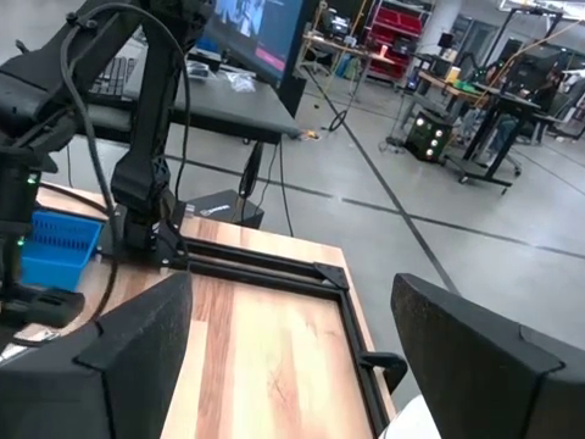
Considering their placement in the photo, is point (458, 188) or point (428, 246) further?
point (458, 188)

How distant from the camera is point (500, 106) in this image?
13.458 feet

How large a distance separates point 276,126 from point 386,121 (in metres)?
5.14

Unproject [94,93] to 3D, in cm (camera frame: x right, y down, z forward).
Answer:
(-50.8, -32.4, 96.9)

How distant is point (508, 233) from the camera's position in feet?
12.19

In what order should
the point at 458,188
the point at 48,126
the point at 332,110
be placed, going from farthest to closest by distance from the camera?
the point at 332,110
the point at 458,188
the point at 48,126

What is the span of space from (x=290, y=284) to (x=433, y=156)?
14.534ft

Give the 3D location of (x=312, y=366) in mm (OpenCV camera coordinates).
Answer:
(28, 213, 578)

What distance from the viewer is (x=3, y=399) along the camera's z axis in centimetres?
3.6

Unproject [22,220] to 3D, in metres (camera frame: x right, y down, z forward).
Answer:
(-0.232, 0.001, 0.319)

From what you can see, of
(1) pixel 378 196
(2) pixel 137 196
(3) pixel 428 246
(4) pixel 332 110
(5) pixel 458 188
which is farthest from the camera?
(4) pixel 332 110

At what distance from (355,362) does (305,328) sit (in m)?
0.09

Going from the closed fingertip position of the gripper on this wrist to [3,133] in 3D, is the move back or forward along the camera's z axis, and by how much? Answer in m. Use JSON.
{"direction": "forward", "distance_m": 0.193}

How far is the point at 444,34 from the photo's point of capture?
207.11 inches

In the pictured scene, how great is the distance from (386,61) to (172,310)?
6.12 m

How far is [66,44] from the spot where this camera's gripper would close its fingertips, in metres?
0.35

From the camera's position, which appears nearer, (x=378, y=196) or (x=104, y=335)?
(x=104, y=335)

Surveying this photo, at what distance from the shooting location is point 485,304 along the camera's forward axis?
2.61m

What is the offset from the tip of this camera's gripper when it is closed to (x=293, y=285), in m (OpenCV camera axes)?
(-0.001, 0.098, 0.591)

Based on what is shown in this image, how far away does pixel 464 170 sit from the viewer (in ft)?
14.46

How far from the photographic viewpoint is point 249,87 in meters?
1.25

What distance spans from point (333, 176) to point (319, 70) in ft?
9.37

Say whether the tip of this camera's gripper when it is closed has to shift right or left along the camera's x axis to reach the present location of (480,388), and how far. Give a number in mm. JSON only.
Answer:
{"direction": "right", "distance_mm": 33}

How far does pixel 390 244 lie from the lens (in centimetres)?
287.6

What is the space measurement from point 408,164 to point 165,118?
14.096 ft

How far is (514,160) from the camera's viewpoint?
211.68 inches

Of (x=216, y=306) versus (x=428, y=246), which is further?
(x=428, y=246)
